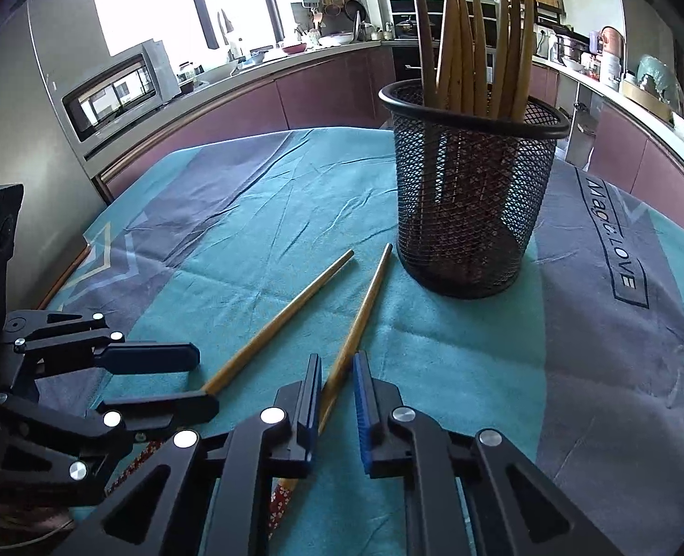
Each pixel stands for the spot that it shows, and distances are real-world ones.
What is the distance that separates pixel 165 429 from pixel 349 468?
75 mm

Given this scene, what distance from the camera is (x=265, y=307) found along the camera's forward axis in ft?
0.505

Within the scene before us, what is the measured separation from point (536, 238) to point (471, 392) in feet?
0.400

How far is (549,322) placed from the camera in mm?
120

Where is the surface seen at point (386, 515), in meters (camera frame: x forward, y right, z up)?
(0.079, 0.018, -0.090)

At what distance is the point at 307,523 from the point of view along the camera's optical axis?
8.0 centimetres

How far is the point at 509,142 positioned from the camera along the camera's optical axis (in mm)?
78

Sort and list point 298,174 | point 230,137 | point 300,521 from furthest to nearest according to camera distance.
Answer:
point 230,137 → point 298,174 → point 300,521

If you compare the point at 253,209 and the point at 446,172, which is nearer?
the point at 446,172

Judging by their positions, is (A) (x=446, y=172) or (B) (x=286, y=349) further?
(B) (x=286, y=349)

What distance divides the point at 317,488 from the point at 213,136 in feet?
2.798

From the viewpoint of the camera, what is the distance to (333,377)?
0.121m

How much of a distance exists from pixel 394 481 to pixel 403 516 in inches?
0.62

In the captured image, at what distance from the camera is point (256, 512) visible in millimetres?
41

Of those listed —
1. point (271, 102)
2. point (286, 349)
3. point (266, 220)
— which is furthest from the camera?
point (271, 102)

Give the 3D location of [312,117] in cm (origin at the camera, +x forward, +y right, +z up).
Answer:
(113.8, -13.1, 73.1)

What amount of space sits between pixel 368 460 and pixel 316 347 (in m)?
0.073

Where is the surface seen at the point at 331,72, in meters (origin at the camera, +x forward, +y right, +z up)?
(1.179, -0.049, 1.057)

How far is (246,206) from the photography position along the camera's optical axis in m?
0.227

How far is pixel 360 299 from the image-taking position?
149mm

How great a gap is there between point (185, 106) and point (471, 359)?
81.3cm

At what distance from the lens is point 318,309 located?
0.148m
